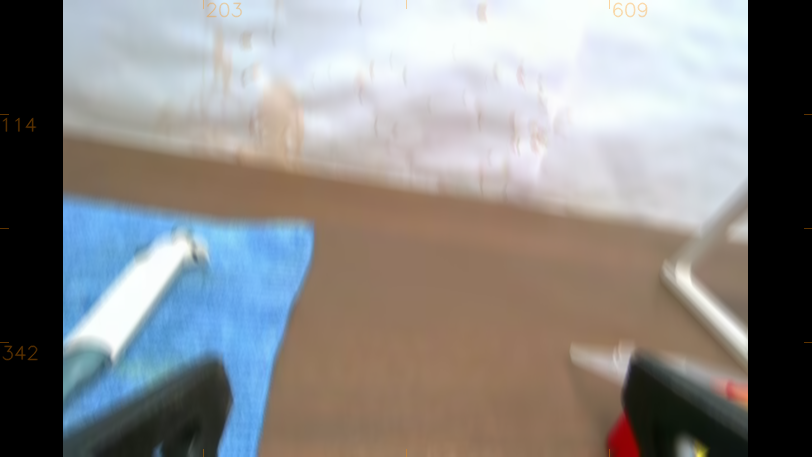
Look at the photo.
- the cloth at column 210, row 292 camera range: 34.4 centimetres
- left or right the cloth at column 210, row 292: left
